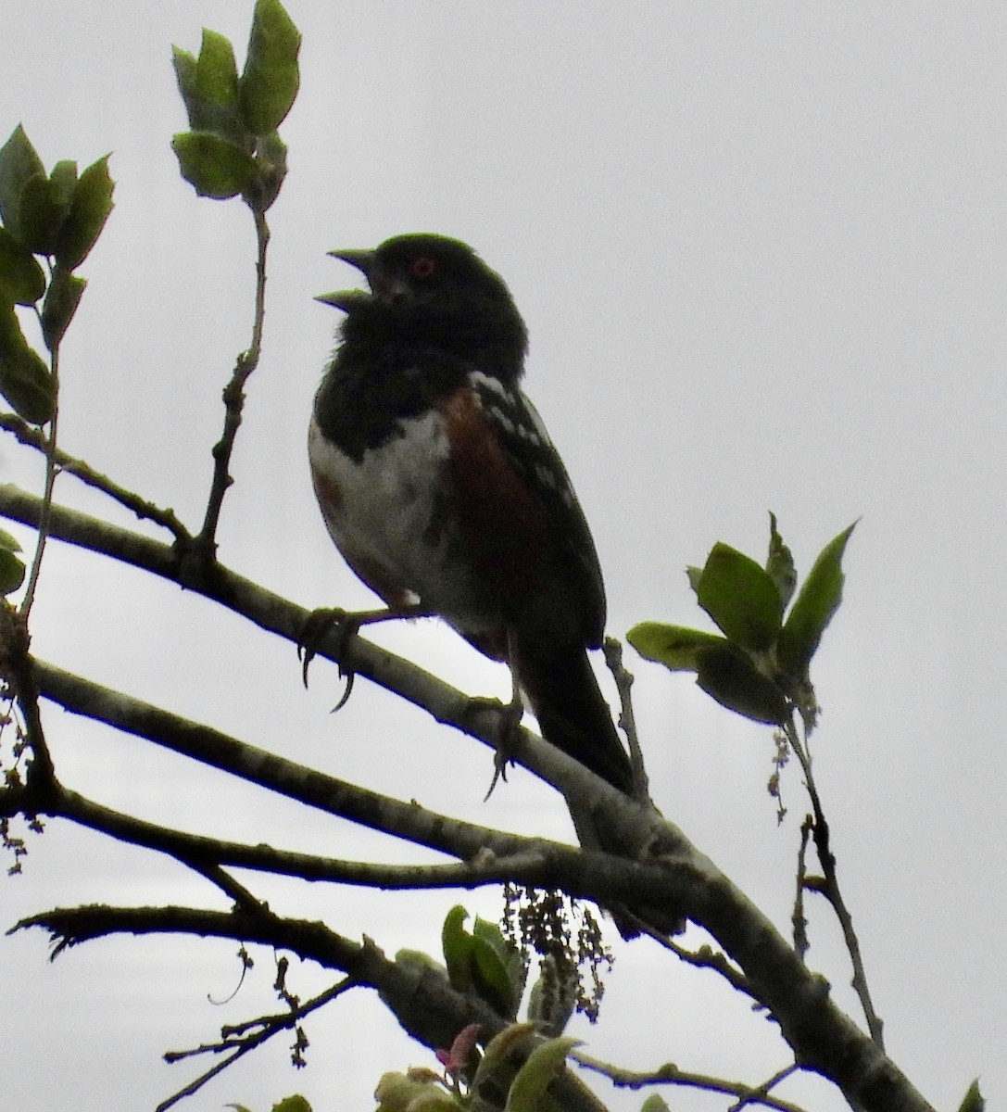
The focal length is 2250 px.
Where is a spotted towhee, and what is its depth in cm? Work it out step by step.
Pixel: (463, 479)
Opposite edges: (366, 252), (579, 827)
Size in pixels = sqrt((579 - 366)^2 + (827 - 252)^2) = 613 px
Actual size: about 15.3 cm
Depth = focal length * actual size / size in pixels = 2250 * 15.3 / 613 = 56.2 cm
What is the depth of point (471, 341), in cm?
59.9
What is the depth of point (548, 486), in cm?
57.0
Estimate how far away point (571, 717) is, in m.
0.602
